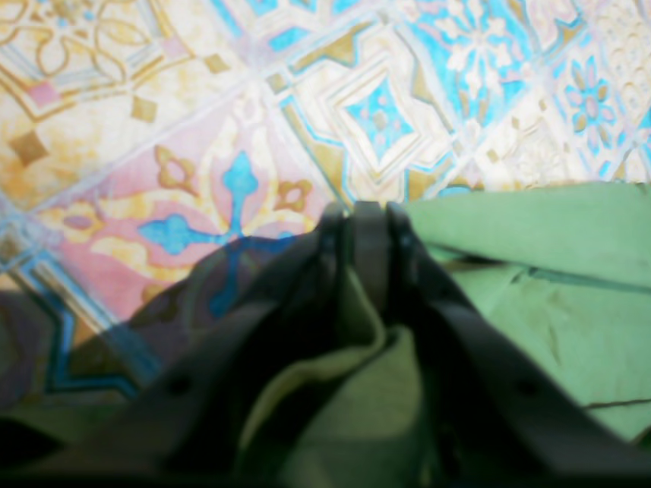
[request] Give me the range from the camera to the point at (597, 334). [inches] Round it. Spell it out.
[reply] Nine inches
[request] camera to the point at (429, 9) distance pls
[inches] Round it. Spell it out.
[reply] Eight inches
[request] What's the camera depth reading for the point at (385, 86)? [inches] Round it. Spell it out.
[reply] Eight inches
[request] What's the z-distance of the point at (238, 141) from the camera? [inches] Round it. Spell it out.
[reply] Six inches
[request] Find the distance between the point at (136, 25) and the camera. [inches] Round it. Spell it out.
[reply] Six inches
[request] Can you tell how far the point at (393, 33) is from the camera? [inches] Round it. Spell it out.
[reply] Eight inches
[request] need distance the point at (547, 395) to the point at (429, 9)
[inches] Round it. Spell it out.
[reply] Eight inches
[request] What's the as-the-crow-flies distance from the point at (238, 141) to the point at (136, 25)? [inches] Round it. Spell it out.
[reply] Two inches
